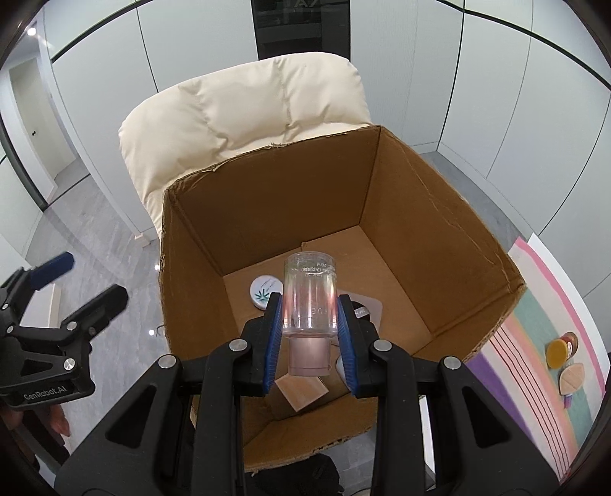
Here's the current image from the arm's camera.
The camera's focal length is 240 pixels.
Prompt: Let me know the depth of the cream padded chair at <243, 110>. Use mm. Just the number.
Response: 390

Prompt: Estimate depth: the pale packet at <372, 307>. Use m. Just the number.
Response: 0.329

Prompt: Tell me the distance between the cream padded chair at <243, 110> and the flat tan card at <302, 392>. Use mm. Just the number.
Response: 474

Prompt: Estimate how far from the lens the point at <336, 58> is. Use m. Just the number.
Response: 0.391

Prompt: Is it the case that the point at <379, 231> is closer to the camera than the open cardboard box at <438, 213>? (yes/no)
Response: No.

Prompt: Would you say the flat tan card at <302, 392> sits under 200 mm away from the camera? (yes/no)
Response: No.

